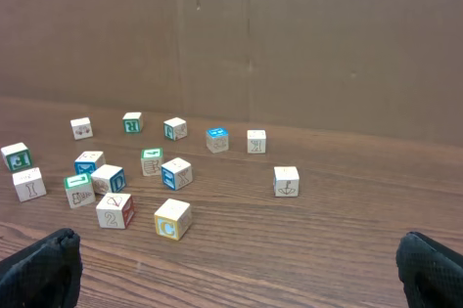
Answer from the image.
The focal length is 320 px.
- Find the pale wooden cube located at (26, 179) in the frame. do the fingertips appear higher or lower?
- lower
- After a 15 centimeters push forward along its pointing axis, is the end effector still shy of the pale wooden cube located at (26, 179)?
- yes
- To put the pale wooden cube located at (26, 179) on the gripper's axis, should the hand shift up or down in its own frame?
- down
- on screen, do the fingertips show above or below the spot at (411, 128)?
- below
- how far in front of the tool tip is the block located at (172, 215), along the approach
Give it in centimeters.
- 20.0 centimeters
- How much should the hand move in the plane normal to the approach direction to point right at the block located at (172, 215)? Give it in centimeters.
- 8.1 centimeters to the left / 15.4 centimeters down
